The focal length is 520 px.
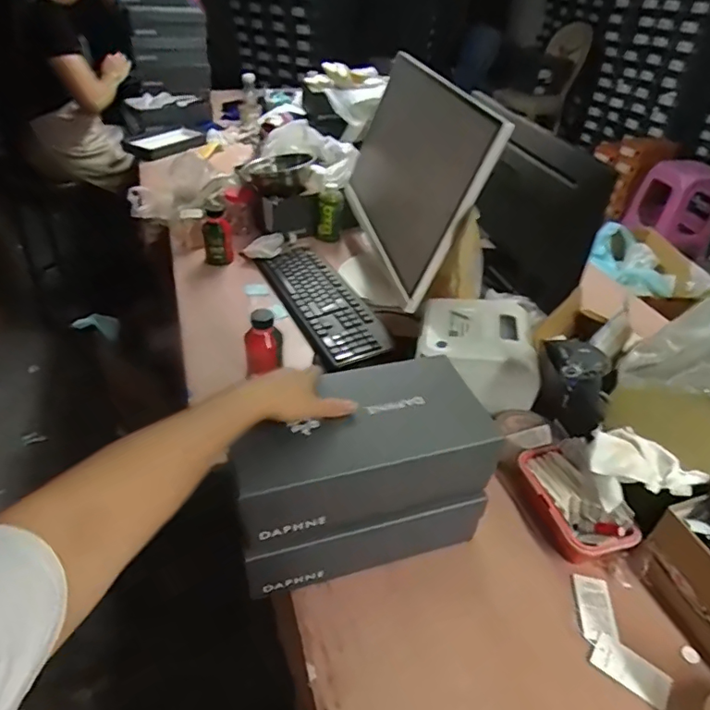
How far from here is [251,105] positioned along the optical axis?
7.143ft

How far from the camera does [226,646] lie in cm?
121.8

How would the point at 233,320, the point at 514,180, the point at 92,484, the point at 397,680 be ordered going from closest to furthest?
the point at 92,484
the point at 397,680
the point at 514,180
the point at 233,320

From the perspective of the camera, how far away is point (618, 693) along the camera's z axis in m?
0.558

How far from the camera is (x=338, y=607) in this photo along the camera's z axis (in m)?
0.616

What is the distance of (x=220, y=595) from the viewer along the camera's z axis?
1285 millimetres

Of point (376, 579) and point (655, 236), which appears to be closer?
point (376, 579)

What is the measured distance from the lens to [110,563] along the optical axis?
0.358m

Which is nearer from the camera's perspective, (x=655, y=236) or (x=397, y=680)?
(x=397, y=680)

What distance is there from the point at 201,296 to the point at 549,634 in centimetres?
95.9

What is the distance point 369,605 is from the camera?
618mm

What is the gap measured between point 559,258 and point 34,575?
0.906m

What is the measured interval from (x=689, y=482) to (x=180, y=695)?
111.8 cm

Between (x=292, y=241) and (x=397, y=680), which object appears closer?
(x=397, y=680)

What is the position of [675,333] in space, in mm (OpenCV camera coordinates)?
(448, -30, 724)

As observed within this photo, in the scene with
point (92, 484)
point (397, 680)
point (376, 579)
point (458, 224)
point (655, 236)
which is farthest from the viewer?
point (655, 236)

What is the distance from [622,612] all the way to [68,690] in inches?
43.97

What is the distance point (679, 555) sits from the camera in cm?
61.1

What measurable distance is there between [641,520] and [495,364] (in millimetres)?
286

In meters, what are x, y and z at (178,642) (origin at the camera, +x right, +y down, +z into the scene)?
(-0.413, 0.673, 1.212)

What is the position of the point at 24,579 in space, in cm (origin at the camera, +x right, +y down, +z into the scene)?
(-17.7, 12.0, 27.6)

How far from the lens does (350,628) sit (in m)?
0.599

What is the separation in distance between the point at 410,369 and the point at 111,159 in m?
1.711
